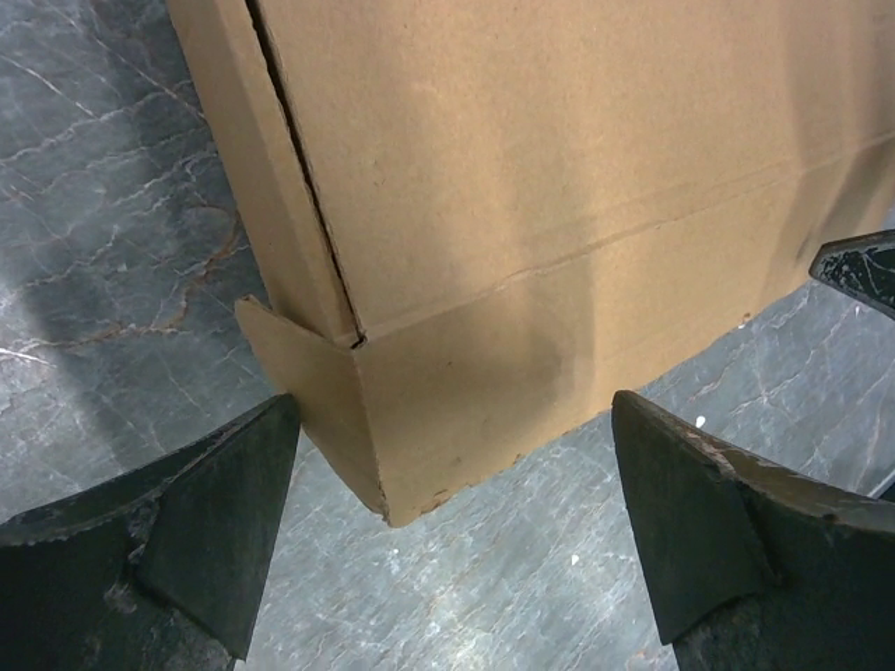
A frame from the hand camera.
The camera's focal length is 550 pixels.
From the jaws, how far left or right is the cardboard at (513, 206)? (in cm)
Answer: right 1.6
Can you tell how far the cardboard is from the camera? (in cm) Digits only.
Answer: 12.4
